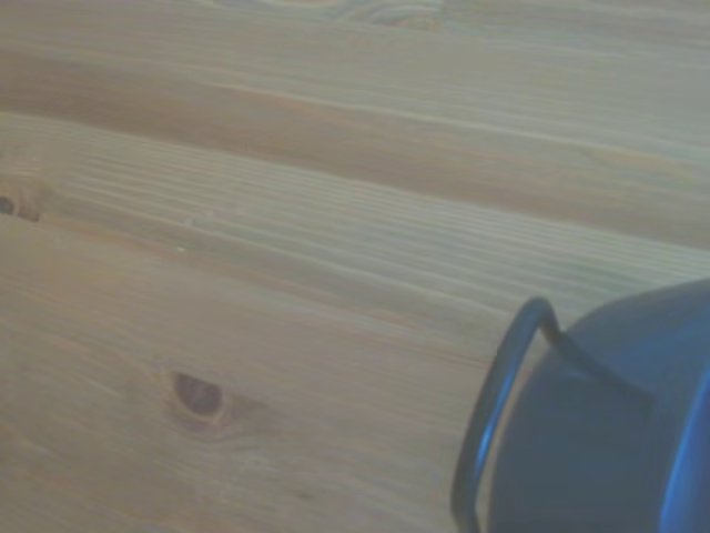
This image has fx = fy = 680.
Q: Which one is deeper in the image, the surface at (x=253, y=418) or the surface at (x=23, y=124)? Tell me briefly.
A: The surface at (x=23, y=124) is deeper.
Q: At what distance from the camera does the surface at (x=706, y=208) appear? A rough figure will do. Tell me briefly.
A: That's 25 cm.
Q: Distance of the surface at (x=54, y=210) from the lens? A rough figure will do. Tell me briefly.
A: Roughly 34 cm from the viewpoint.
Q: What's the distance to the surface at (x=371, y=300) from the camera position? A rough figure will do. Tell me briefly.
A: Close to 28 cm.
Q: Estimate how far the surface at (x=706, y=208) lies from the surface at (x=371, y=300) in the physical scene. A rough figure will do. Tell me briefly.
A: It's about 13 cm.
